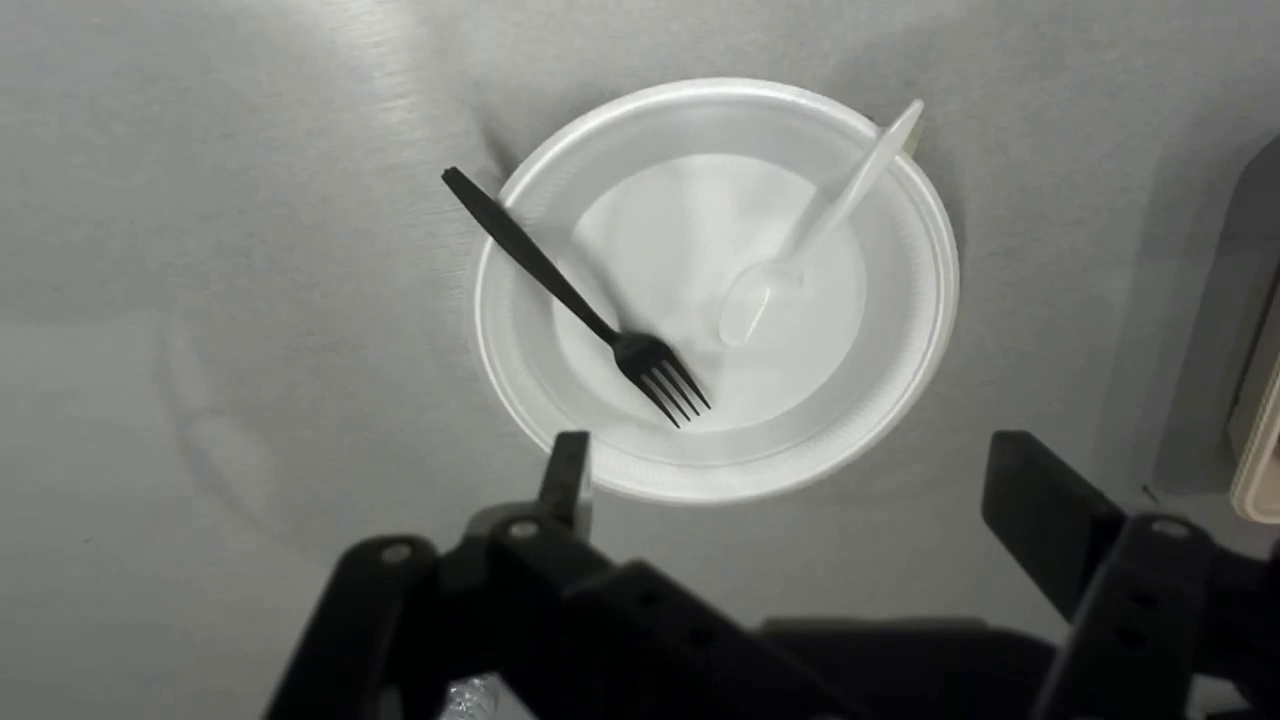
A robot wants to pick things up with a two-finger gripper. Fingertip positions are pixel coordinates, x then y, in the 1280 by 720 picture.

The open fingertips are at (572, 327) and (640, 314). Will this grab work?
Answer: Yes

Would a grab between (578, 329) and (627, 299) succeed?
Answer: Yes

